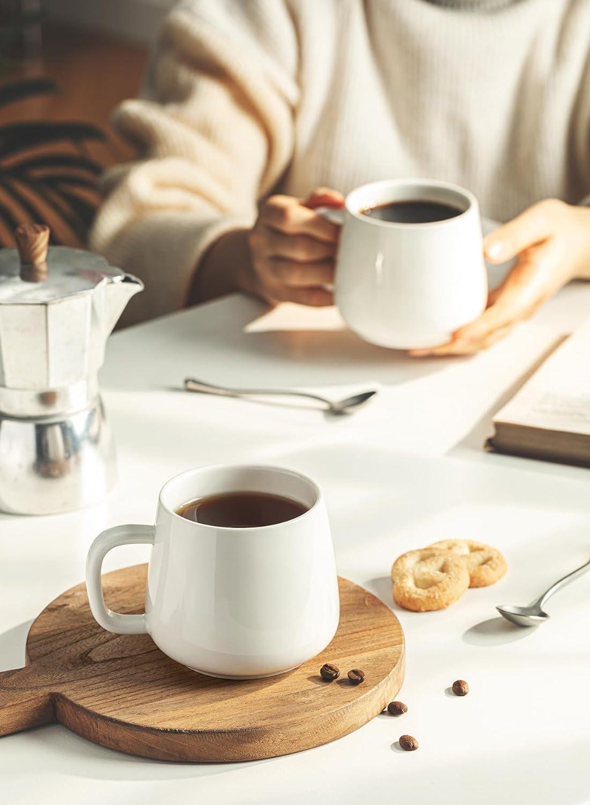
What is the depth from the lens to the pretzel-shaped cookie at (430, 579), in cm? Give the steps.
Edge pixels: (390, 579), (469, 579)
Real span across the line of sight ≈ 4.6 cm
Apparent span = 469 − 390 = 79 px
Focal length ≈ 1940 px
Distance = focal length × real span ÷ apparent span = 1940 × 4.6 ÷ 79 = 113.0 cm
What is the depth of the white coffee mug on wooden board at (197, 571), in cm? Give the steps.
Edge pixels: (86, 573), (337, 573)
Real span across the line of sight ≈ 13.1 cm
Apparent span = 337 − 86 = 251 px
Distance = focal length × real span ÷ apparent span = 1940 × 13.1 ÷ 251 = 101.3 cm
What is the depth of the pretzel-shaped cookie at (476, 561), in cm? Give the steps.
Edge pixels: (446, 539), (489, 586)
Real span across the line of sight ≈ 3.8 cm
Apparent span = √((489 − 446)² + (586 − 539)²) = 64 px
Distance = focal length × real span ÷ apparent span = 1940 × 3.8 ÷ 64 = 115.2 cm
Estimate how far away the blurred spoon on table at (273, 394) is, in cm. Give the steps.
Edge pixels: (183, 386), (372, 398)
Real span across the line of sight ≈ 13.8 cm
Apparent span = √((372 − 183)² + (398 − 386)²) = 189 px
Distance = focal length × real span ÷ apparent span = 1940 × 13.8 ÷ 189 = 141.7 cm
